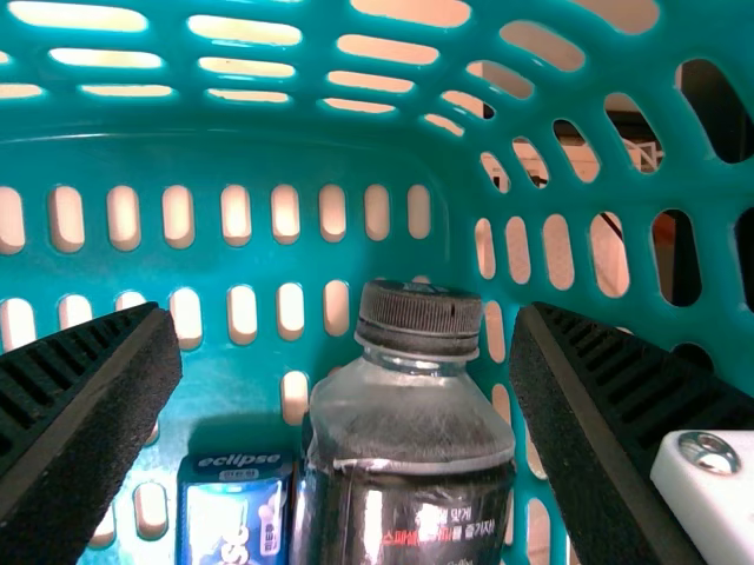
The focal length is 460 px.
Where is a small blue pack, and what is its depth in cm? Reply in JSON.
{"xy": [233, 494], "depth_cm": 15.5}
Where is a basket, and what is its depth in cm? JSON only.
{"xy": [231, 161], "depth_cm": 16.8}
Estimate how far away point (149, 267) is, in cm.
16.4
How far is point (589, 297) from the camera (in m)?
0.13
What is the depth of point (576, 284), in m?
0.13
